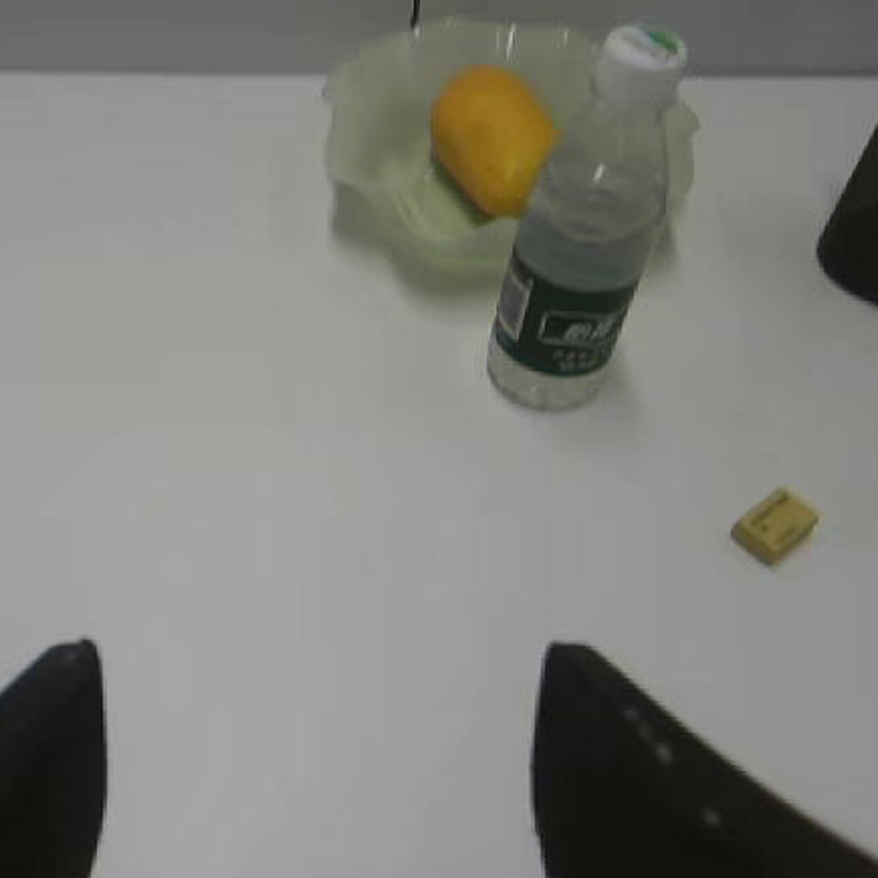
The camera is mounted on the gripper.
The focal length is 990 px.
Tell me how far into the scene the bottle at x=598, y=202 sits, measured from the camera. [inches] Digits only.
16.1
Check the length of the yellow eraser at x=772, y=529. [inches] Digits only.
1.3
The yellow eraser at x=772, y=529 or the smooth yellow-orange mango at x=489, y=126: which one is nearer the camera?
yellow eraser
